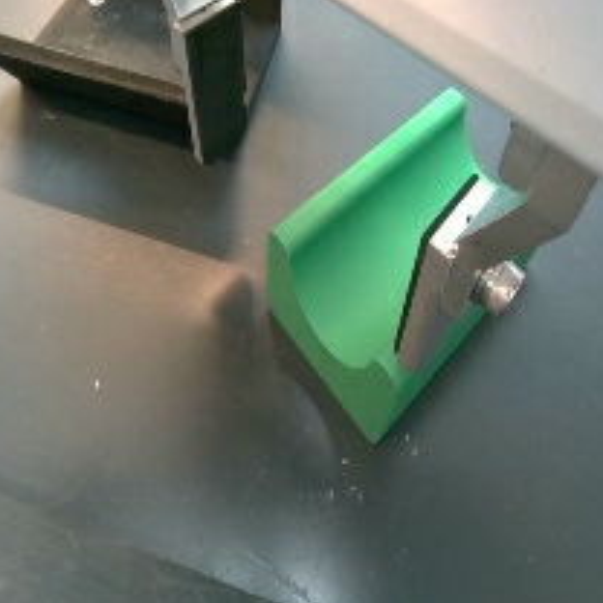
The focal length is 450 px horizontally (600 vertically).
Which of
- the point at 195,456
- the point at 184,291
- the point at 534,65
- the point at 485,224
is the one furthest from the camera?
the point at 184,291

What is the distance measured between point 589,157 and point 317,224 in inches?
3.92

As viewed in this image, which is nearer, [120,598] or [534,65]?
[534,65]

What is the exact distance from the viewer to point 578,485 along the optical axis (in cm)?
15.9

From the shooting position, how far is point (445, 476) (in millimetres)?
156

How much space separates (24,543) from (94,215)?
0.360 ft

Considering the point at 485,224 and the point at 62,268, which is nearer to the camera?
the point at 485,224

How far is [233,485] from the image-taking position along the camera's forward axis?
0.149 meters

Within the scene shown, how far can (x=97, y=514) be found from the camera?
141mm

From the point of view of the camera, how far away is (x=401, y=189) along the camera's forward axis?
6.99 inches

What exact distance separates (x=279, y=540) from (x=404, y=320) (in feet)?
0.215

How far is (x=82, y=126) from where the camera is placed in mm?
218

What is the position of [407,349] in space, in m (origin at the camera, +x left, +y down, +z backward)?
(-0.032, 0.011, -0.136)

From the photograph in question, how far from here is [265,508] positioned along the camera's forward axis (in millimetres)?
147

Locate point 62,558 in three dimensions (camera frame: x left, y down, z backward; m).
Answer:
(0.064, 0.052, -0.117)

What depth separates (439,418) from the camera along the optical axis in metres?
0.166

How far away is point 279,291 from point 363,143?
93mm

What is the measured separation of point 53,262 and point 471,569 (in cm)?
17.8

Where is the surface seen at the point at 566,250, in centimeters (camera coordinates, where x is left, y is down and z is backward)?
(-12.0, -1.7, -20.7)

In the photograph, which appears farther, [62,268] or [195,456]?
[62,268]

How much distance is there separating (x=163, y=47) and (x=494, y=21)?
212 mm

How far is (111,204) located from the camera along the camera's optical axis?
7.80 inches

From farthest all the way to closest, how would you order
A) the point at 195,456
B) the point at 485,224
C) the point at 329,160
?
the point at 329,160, the point at 195,456, the point at 485,224
